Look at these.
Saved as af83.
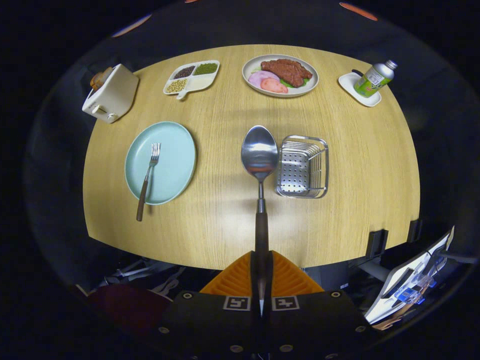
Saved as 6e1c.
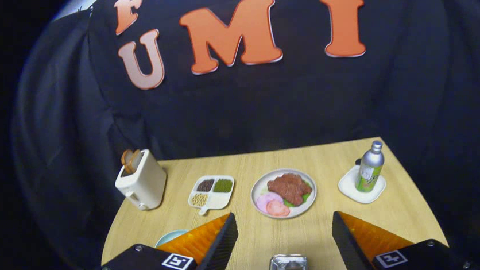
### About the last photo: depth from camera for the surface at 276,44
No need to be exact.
I'd estimate 0.58 m.

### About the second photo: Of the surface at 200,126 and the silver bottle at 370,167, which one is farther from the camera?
The surface at 200,126 is further.

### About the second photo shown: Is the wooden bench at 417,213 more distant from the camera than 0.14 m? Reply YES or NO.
YES.

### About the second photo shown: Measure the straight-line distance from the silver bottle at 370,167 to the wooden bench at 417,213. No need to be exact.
0.24 m or so.

